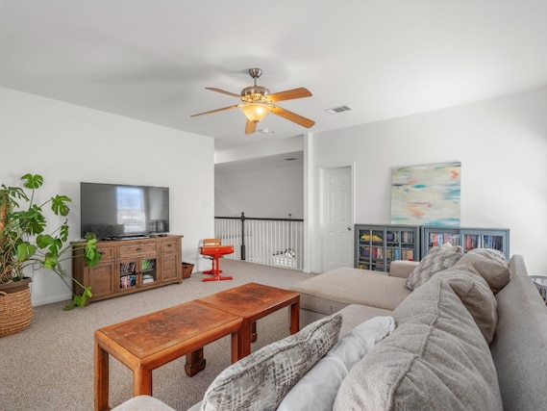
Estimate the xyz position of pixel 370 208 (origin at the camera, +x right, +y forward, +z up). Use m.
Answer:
(1.60, 4.85, -0.05)

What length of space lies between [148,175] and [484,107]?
16.4 feet

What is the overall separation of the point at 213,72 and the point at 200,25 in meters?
0.74

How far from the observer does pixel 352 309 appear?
2.14 meters

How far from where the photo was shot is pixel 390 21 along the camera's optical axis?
221cm

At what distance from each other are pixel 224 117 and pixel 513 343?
423 centimetres

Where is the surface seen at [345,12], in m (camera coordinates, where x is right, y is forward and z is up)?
(0.51, 2.09, 1.39)

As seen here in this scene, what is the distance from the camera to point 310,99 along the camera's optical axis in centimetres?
374

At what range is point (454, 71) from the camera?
306cm

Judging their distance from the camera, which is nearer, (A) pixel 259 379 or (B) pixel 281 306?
(A) pixel 259 379

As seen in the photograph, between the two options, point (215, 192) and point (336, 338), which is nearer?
point (336, 338)

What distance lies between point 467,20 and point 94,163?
451 cm

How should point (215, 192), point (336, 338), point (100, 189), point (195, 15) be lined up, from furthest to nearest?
1. point (215, 192)
2. point (100, 189)
3. point (195, 15)
4. point (336, 338)

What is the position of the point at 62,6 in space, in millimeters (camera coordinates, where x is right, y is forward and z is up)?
(-1482, 1938, 1392)

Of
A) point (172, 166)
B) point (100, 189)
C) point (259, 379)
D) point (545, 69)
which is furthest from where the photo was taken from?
point (172, 166)

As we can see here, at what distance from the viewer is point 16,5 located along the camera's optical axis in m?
1.92

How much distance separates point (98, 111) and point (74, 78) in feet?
3.59

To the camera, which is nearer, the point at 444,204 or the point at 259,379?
the point at 259,379

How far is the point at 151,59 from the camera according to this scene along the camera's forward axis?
2.67m

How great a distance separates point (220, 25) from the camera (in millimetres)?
2198

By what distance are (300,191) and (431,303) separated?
667 centimetres

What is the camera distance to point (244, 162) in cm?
725

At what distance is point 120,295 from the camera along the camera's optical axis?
386 centimetres
